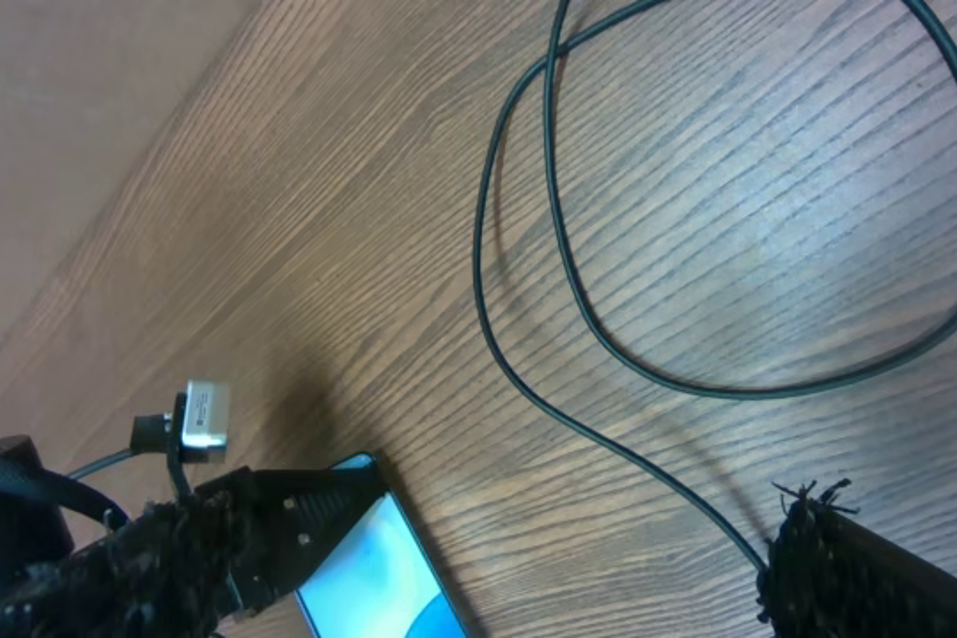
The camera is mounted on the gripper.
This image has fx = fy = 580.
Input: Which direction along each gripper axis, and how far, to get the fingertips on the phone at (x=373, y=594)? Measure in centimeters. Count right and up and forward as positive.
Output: (-8.3, -22.9, 17.5)
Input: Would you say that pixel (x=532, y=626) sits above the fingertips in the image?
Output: no
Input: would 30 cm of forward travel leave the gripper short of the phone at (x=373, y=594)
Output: no
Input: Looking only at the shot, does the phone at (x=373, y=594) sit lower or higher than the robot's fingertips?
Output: lower
